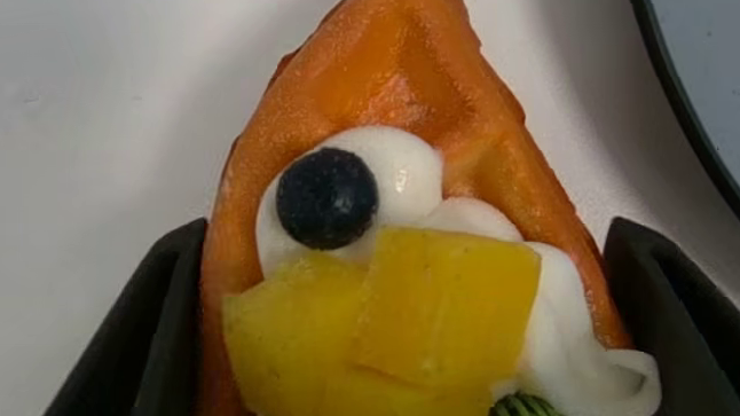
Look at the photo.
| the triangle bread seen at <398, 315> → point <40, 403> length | 10.2 centimetres |
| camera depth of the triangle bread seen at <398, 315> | 9.0 centimetres |
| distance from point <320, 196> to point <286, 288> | 1.3 centimetres |
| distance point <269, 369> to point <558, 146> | 8.2 centimetres |
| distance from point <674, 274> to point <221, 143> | 9.1 centimetres |
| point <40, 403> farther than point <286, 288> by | 5.8 centimetres |
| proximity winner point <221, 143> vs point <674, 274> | point <674, 274> |
